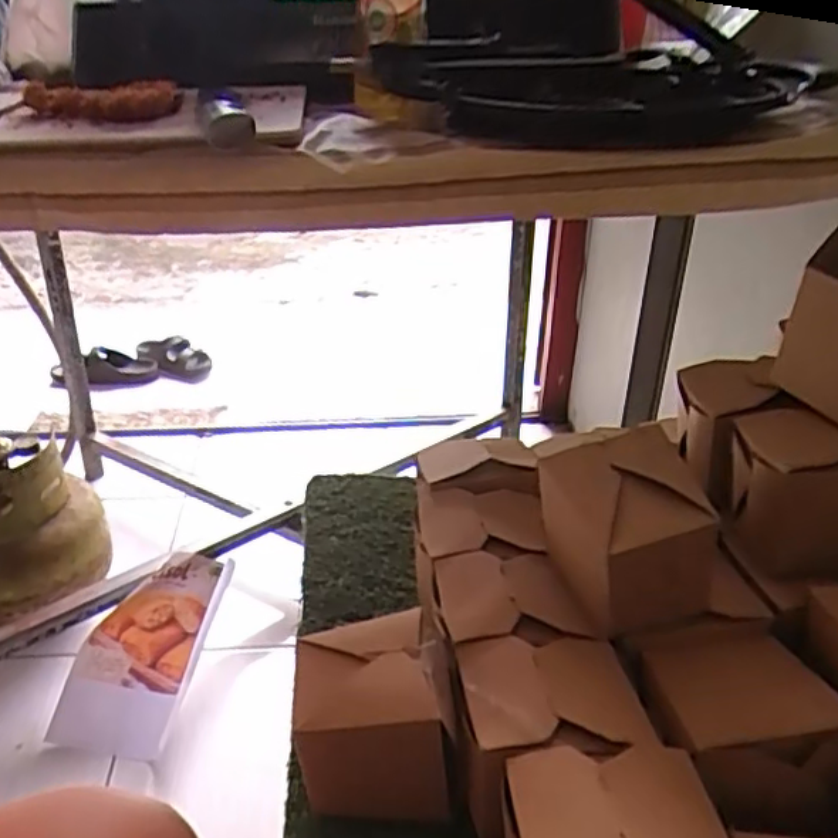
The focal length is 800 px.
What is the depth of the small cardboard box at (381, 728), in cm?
47.3
